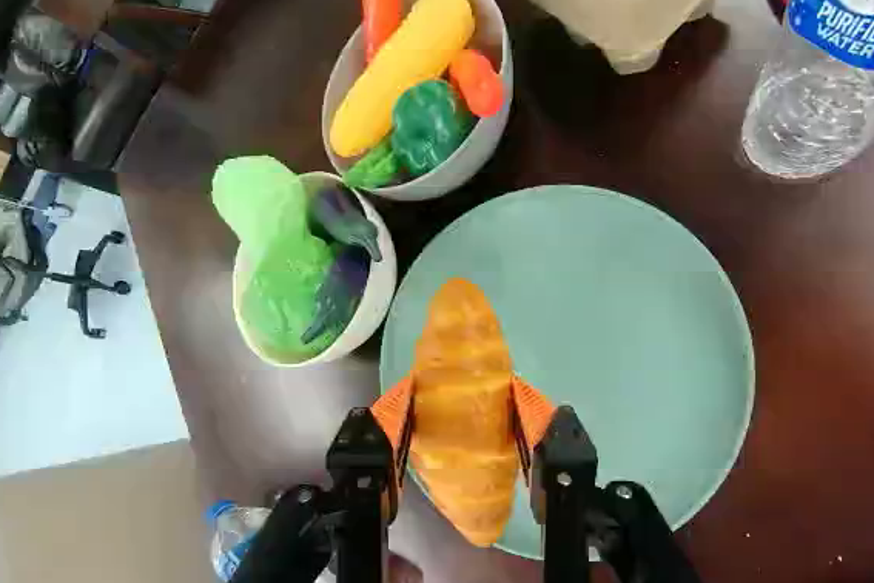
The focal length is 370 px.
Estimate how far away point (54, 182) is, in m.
2.823
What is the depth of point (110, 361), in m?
2.120
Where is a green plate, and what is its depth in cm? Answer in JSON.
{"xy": [617, 352], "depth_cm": 24.1}
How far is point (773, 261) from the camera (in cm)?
21.3
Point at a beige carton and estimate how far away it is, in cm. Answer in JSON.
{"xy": [617, 5], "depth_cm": 21.7}
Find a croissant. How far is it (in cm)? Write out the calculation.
Position in the image: (463, 414)
Opposite edges: (462, 279), (466, 538)
Size in pixels = √((466 − 462)² + (538 − 279)²) = 259 px
Physical size ≈ 13.1 cm
Depth = focal length × physical size ÷ size in pixels = 370 × 13.1 ÷ 259 = 18.7 cm
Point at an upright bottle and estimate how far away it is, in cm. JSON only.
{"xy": [817, 113], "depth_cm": 16.7}
